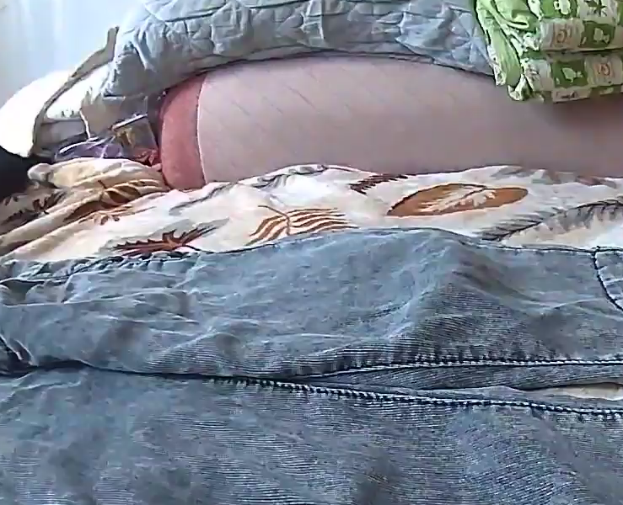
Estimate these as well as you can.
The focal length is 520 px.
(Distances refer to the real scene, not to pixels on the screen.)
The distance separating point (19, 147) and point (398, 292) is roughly 0.823m.
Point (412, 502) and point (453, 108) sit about 0.581m from each other.
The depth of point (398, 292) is 0.314m.
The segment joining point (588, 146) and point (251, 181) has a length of 0.462m.
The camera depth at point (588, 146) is 0.625m.
